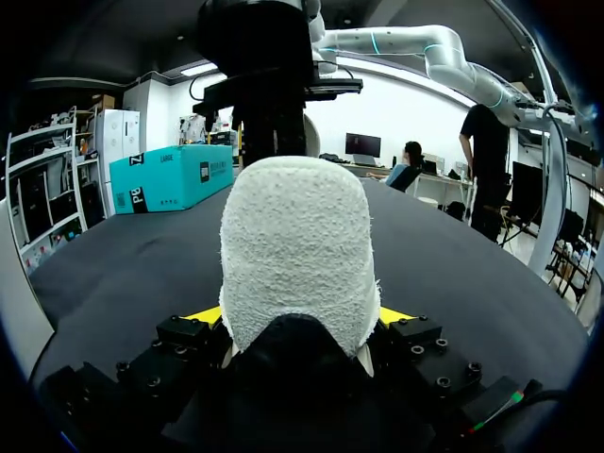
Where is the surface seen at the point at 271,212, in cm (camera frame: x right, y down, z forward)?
(-1.0, -0.6, 6.6)

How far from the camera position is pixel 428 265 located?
0.22m

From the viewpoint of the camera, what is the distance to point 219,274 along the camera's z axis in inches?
7.75

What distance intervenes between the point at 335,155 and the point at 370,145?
0.65 m

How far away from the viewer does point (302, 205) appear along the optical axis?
0.211ft

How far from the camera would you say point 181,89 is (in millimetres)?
2553

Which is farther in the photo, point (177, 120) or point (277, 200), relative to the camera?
point (177, 120)

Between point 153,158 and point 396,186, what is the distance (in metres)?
2.10

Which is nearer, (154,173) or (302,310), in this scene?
(302,310)

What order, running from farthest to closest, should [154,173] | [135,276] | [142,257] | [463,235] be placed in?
[154,173], [463,235], [142,257], [135,276]

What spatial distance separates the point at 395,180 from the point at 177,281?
83.97 inches

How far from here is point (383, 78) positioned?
2.52 m

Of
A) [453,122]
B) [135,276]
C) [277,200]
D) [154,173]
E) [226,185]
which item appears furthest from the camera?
[453,122]

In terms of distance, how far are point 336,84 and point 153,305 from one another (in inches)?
9.48

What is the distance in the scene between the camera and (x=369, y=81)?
100.93 inches

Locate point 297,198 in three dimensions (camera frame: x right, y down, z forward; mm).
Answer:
(-1, -11, 64)

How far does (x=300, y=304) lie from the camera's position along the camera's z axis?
0.216ft

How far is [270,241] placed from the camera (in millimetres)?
67

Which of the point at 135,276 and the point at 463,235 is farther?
the point at 463,235

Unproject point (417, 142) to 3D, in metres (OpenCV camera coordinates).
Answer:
(1.225, -0.924, 1.674)

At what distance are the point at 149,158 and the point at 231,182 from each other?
0.40m

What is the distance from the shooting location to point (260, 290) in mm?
67

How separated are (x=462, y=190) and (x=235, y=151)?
164.49 inches
